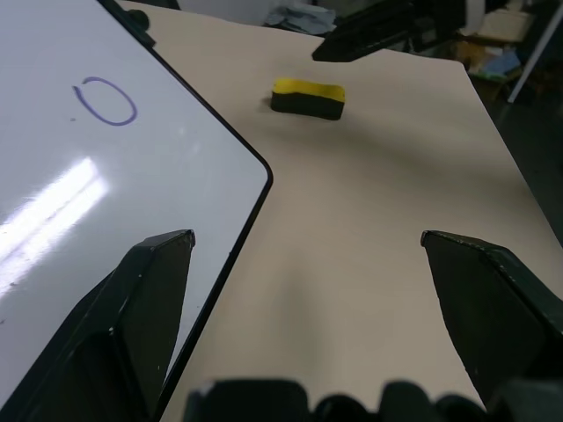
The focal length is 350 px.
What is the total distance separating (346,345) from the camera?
0.555 ft

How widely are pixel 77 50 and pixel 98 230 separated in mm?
92

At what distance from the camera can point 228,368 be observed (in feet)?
0.50

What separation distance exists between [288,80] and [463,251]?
286 millimetres

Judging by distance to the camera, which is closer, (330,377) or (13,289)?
(13,289)

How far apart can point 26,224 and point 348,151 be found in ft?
0.80

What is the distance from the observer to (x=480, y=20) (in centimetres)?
24.2

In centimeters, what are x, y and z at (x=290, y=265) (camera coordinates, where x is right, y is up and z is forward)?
(0.5, -3.0, 20.2)

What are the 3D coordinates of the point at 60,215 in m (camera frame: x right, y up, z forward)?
(-0.080, -0.001, 0.125)

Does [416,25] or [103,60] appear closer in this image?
[103,60]

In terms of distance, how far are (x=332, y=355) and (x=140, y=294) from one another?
0.404 feet

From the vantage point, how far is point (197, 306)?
0.14 metres

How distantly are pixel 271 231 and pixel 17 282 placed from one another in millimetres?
135

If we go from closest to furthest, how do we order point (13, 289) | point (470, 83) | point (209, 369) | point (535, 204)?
1. point (13, 289)
2. point (209, 369)
3. point (535, 204)
4. point (470, 83)

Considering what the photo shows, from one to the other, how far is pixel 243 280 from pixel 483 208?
19.8 centimetres

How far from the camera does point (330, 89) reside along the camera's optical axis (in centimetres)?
32.7

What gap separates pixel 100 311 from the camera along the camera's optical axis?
0.06 meters

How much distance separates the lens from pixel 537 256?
238 mm

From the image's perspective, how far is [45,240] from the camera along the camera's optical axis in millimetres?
118

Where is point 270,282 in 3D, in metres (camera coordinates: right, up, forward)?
(-0.006, -0.038, 0.191)

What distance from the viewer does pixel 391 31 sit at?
25.0cm

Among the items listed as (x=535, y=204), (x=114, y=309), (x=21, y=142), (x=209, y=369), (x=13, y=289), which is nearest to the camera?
(x=114, y=309)
